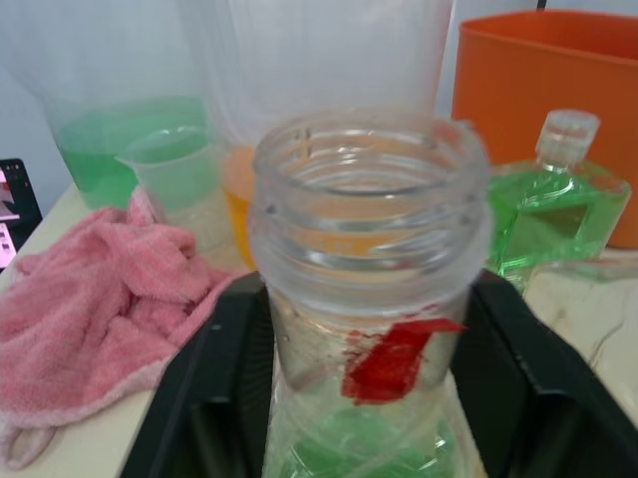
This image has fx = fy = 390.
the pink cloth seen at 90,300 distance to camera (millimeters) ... 256
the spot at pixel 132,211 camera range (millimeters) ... 346
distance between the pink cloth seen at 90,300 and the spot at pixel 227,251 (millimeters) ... 101
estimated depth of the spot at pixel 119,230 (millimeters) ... 296
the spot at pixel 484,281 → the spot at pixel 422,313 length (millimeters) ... 17
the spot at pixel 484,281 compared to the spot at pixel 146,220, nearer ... spot at pixel 484,281
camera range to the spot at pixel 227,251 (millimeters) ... 314
